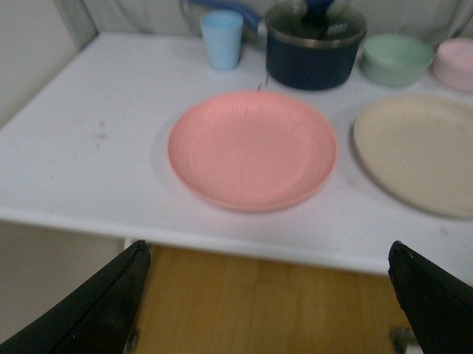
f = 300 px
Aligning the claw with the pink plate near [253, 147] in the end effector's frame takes 1.6 centimetres to the right and 10.1 centimetres down.
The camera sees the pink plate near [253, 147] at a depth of 42.5 centimetres.
